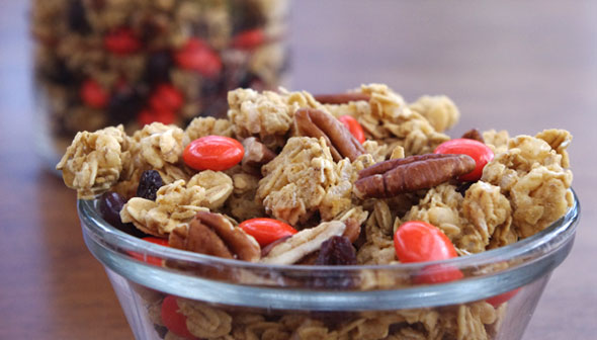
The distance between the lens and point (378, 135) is 0.333 m.
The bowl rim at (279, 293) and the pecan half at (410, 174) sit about 0.051 m from each other.
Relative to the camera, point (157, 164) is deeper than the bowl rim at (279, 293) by 0.054 m.
